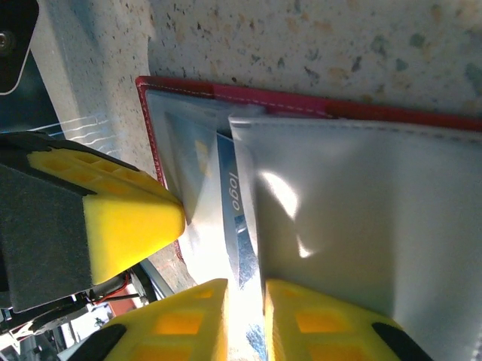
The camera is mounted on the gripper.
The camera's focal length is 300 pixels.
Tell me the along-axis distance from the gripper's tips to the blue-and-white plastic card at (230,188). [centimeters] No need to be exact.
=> about 2 cm
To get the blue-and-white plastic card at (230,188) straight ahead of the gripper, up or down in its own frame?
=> up
